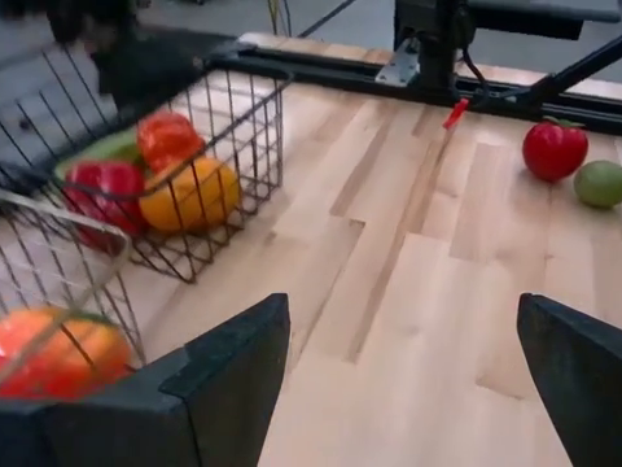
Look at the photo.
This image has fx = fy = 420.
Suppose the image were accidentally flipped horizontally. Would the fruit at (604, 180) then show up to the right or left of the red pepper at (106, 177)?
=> left
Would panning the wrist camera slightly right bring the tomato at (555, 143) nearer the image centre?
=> yes
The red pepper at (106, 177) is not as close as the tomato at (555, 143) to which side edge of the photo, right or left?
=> right
